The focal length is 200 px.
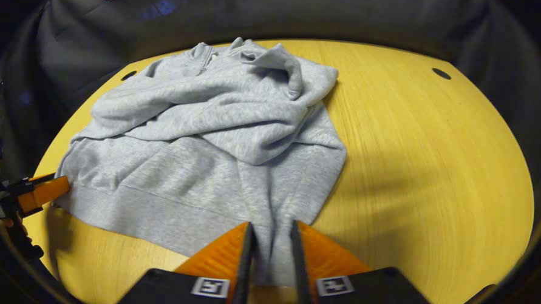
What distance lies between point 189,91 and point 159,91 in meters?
0.042

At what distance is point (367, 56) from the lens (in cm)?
35.6

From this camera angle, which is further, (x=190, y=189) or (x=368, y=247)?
(x=190, y=189)

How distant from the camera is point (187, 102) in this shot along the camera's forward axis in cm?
20.5

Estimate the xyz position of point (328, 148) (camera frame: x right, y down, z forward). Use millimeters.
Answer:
(61, -4, 198)

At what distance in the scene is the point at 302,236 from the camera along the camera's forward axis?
11.8 centimetres

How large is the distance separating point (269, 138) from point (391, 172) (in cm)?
13.2

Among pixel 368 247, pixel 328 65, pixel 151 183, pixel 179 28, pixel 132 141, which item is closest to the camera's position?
pixel 368 247

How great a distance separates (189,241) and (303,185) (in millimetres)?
117

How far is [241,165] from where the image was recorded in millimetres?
181

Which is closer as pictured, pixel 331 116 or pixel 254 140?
pixel 254 140

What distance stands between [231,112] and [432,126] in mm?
275

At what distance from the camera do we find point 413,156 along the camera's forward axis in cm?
18.2

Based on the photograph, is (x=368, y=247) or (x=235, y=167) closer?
(x=368, y=247)

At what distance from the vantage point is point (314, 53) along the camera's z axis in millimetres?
373

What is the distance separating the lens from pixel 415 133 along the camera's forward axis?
204 mm

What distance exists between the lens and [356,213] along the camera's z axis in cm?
15.3

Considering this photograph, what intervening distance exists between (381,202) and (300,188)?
0.080 meters

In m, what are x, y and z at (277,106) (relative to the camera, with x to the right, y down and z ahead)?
(0.006, -0.050, 0.182)

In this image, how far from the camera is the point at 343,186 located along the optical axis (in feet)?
0.565

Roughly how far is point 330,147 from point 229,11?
1.584 ft

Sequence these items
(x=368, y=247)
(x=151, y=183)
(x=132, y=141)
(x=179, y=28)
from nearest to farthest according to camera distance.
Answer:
(x=368, y=247)
(x=151, y=183)
(x=132, y=141)
(x=179, y=28)

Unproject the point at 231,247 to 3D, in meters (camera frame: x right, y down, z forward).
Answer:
(-0.025, 0.067, 0.106)
